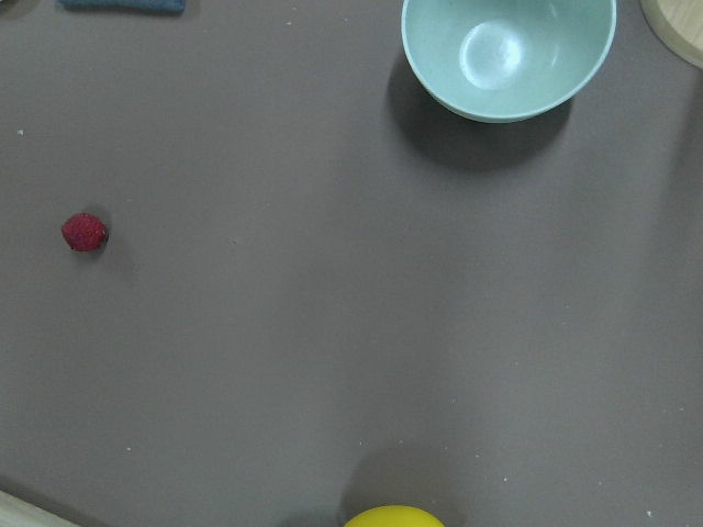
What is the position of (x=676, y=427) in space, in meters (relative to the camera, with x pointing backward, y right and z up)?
(-0.347, 0.222, -0.114)

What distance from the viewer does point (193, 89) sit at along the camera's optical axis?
1.379ft

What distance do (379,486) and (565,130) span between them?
296mm

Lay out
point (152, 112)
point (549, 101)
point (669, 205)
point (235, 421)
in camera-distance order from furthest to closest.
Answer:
point (152, 112) > point (235, 421) > point (669, 205) > point (549, 101)

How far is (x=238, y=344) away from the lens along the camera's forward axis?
402mm

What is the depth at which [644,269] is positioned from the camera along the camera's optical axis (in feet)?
1.168

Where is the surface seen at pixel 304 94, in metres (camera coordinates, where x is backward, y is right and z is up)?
(-0.404, -0.038, 0.133)

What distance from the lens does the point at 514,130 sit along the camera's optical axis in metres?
0.376

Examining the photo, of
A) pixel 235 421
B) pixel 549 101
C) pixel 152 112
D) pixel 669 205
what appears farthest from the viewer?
pixel 152 112

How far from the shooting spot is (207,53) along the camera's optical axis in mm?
420

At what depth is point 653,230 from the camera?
1.170 ft

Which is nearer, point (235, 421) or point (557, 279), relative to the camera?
point (557, 279)

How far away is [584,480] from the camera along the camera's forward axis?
0.355 m

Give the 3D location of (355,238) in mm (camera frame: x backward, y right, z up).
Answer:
(-391, 2, 18)

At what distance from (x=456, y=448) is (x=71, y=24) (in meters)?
0.476

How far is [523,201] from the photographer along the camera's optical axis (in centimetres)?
37.2

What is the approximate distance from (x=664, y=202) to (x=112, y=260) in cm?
42.7

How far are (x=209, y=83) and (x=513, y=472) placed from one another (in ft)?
1.252

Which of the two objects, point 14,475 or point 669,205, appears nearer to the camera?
point 669,205

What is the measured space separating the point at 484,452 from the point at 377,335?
0.114 m

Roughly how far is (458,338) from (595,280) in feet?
0.345

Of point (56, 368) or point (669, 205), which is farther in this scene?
point (56, 368)

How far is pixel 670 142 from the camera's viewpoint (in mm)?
358
